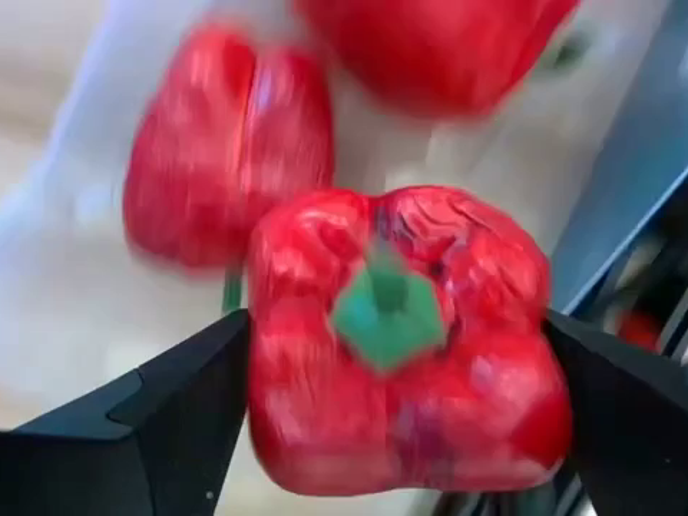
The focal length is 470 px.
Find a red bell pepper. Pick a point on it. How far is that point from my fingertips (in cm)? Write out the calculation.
Where the fingertips would meet: pixel (403, 337), depth ≈ 10.9 cm
Red bell pepper: pixel (404, 344), depth ≈ 8.6 cm
Ahead = object depth − fingertip depth = 8.6 − 10.9 = -2.3 cm
Right of the fingertips ≈ -0.2 cm
Down from the fingertips ≈ -0.3 cm
Straight-line distance = √(ahead² + right² + down²) = √((-2.3)² + (-0.2)² + (-0.3)²) = 2.3 cm
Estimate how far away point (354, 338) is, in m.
0.086
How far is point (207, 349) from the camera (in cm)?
8.4
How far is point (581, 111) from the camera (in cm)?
18.7
